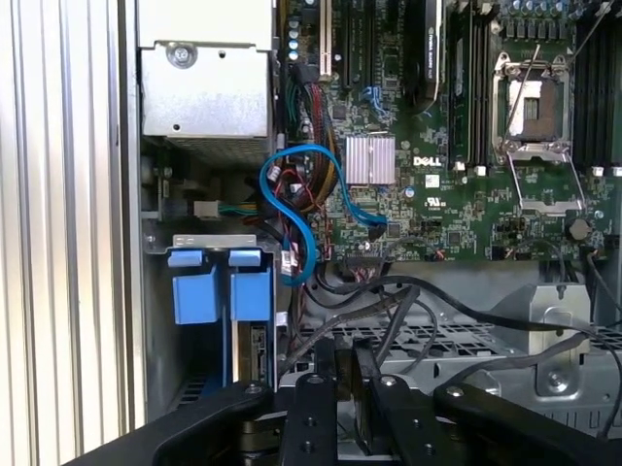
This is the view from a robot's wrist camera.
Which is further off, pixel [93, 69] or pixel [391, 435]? pixel [93, 69]
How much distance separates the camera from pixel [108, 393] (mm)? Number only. 353
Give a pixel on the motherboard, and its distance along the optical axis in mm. [438, 193], 355 millimeters
